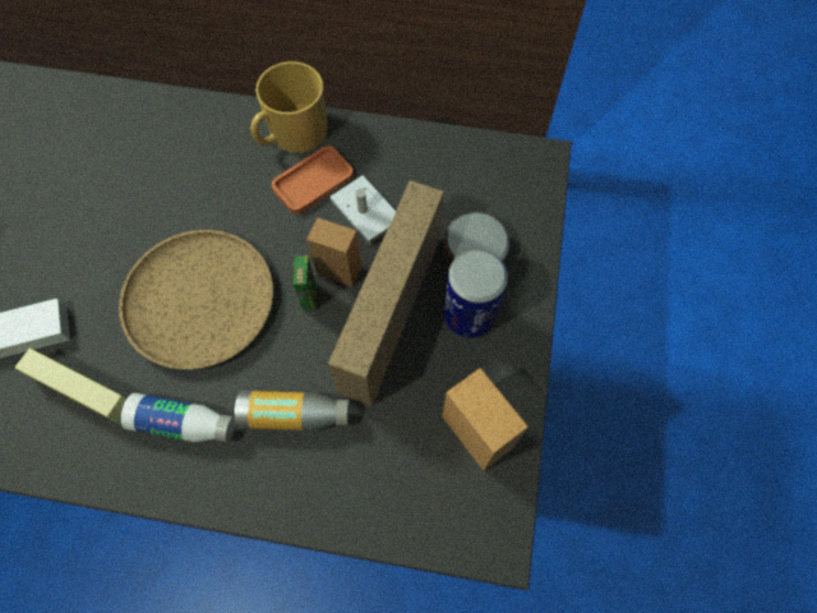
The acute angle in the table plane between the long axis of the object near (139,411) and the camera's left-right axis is 10 deg.
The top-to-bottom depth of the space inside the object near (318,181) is 8 millimeters.
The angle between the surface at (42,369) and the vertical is 90 deg.
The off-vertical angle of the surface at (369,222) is 90 deg.
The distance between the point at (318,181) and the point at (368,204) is 82 millimeters.
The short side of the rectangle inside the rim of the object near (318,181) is 53 millimeters.
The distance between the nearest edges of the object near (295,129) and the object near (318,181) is 14 millimeters.
